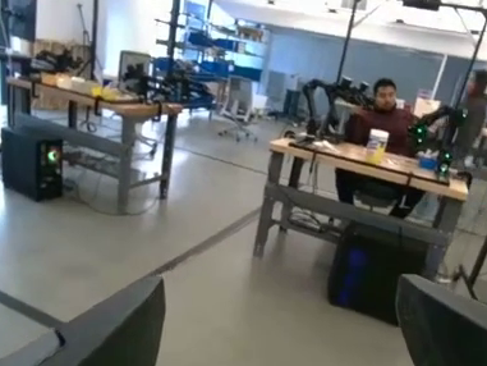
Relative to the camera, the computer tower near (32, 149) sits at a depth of 3.26 m.
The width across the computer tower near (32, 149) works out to 0.48 m.
